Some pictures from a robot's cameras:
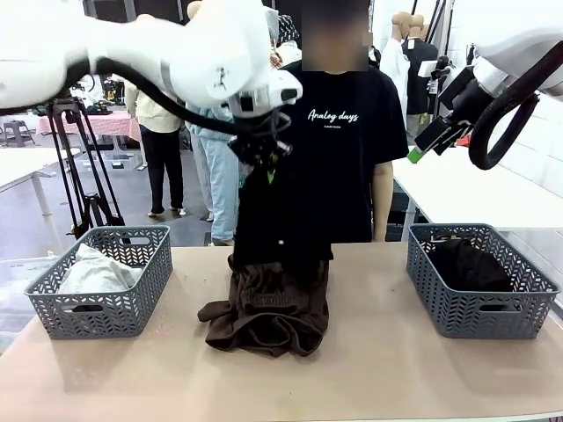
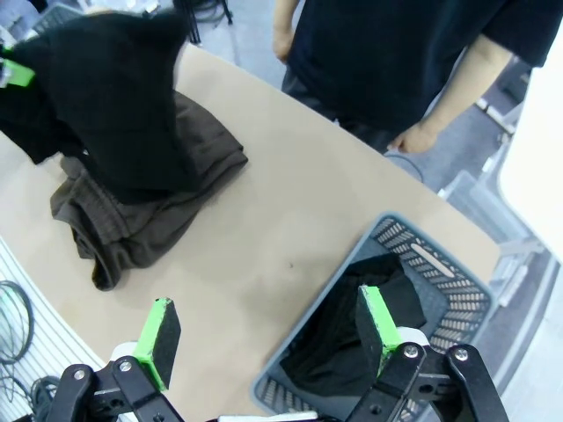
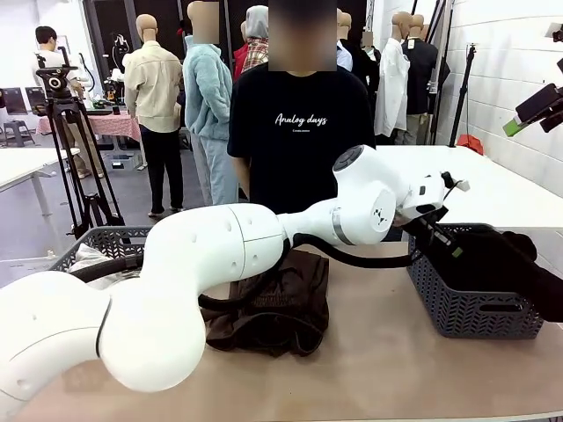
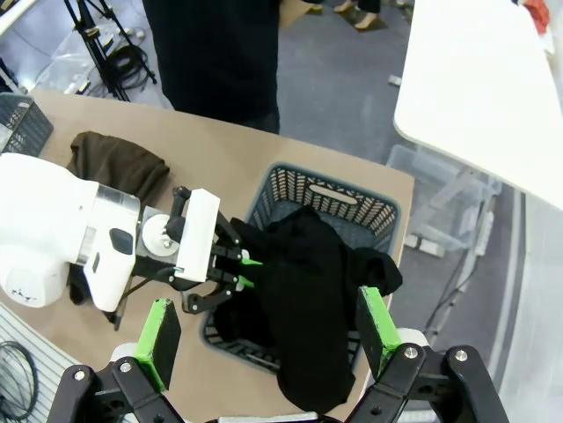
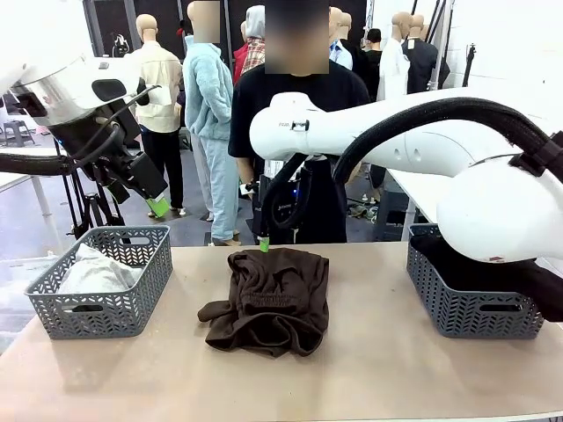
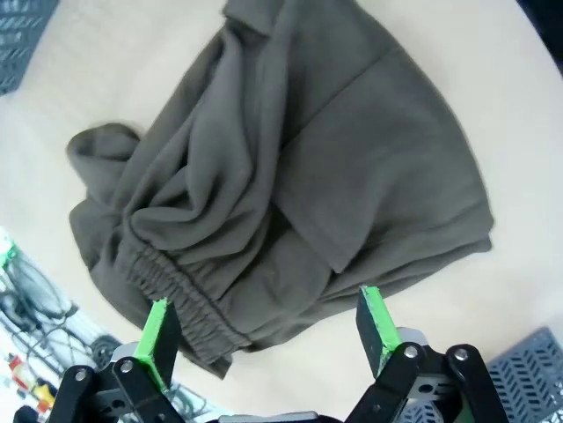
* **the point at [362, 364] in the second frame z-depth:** 356 mm.
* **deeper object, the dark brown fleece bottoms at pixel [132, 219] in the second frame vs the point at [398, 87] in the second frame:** The point at [398, 87] in the second frame.
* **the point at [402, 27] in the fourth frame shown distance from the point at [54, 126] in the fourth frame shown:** 2428 mm.
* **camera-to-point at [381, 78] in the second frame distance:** 527 mm.
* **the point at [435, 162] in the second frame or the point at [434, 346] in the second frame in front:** The point at [434, 346] in the second frame.
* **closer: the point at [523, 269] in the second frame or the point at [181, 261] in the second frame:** The point at [181, 261] in the second frame.
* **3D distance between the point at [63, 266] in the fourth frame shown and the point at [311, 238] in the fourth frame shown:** 293 mm.
